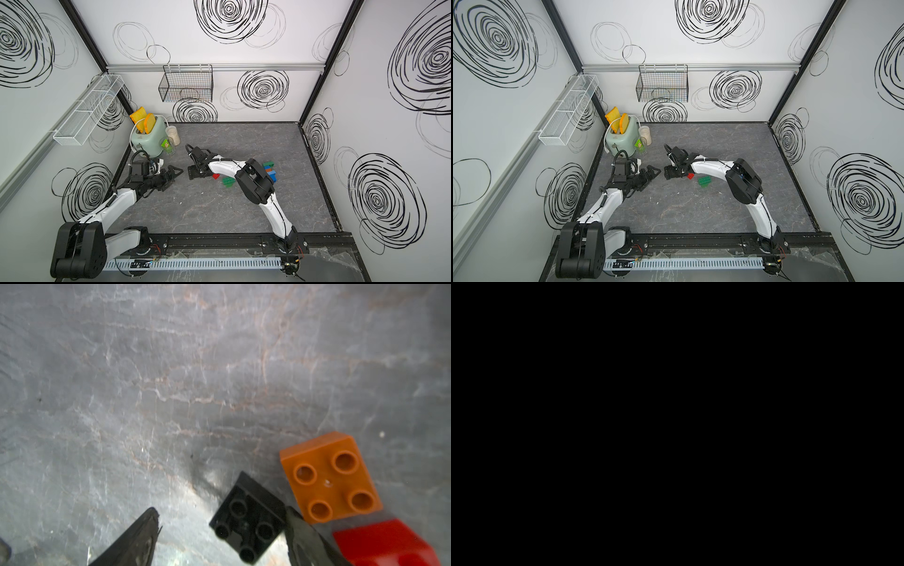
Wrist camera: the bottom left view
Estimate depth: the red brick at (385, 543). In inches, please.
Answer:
Around 2.9 in.
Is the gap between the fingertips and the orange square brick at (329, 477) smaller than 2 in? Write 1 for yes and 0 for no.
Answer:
0
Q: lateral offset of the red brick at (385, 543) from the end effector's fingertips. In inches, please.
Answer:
About 3.0 in to the right.
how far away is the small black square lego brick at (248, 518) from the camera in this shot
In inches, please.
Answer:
Depth: 3.4 in.
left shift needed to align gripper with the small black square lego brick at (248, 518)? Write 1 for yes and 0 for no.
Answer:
0
